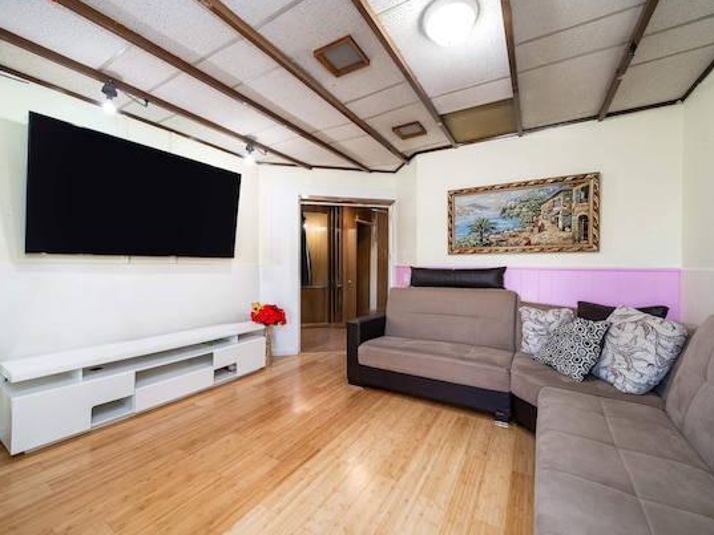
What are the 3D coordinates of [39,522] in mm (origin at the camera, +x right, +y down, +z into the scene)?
(-1427, 1143, 1287)

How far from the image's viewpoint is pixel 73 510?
4.44 ft

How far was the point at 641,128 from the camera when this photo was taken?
98.9 inches

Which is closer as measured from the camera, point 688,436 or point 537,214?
point 688,436

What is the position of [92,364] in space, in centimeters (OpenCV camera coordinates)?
(-177, 64, 191)

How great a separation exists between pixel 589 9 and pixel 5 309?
150 inches

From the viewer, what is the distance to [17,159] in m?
1.91

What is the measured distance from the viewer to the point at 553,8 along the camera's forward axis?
4.88ft

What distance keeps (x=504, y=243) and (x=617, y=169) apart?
1.05 meters

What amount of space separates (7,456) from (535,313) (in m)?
3.62

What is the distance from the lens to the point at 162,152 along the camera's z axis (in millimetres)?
2514

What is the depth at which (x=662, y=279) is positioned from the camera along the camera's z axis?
8.08 ft

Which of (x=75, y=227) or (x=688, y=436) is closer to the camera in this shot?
(x=688, y=436)

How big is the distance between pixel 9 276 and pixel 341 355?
9.95ft

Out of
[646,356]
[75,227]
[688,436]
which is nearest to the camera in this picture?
[688,436]

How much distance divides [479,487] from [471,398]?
761mm

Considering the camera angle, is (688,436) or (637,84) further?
(637,84)

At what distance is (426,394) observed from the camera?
2.44 metres

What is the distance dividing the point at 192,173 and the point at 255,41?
1.58 meters

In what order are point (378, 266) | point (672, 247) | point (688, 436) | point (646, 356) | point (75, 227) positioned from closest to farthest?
point (688, 436) → point (646, 356) → point (75, 227) → point (672, 247) → point (378, 266)

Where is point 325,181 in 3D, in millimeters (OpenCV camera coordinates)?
(-431, -1128, 3837)

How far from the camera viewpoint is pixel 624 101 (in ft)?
7.87

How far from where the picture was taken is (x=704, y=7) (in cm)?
151
